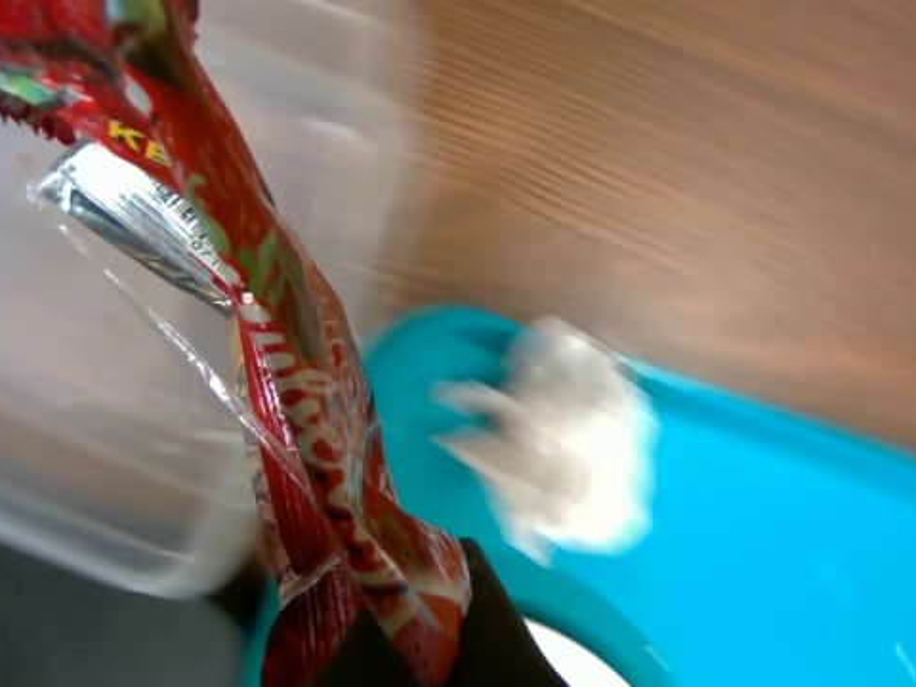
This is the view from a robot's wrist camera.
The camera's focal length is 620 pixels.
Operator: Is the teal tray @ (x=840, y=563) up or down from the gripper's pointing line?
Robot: down
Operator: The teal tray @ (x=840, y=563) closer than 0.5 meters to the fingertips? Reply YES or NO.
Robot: YES
